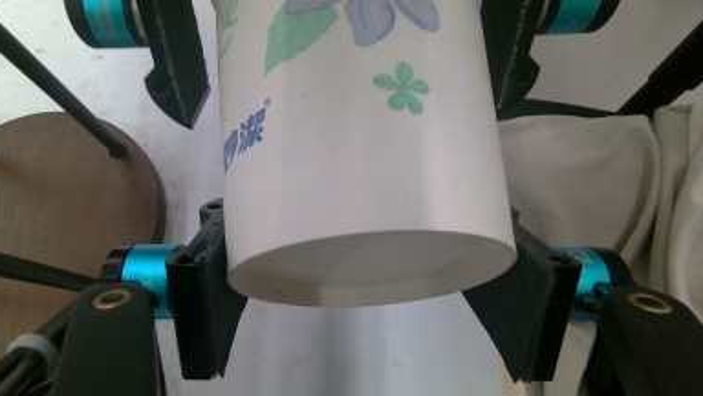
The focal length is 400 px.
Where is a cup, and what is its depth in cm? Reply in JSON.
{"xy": [361, 184], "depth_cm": 5.4}
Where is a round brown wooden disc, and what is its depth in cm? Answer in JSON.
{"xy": [39, 200], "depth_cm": 17.9}
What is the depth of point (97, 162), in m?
0.185
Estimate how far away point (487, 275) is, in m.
0.079
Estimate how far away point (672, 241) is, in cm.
28.9
